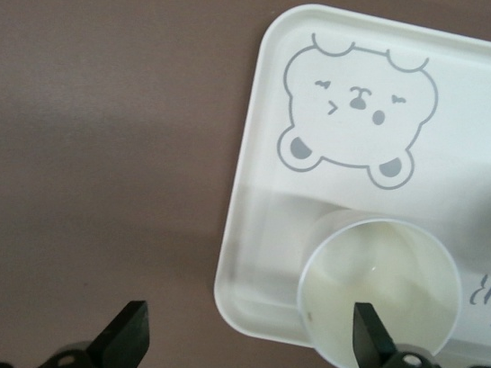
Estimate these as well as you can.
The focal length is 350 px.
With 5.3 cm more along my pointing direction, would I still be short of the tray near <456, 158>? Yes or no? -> Yes
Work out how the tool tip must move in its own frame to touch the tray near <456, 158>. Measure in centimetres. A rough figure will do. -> right: 14, up: 8, forward: 8
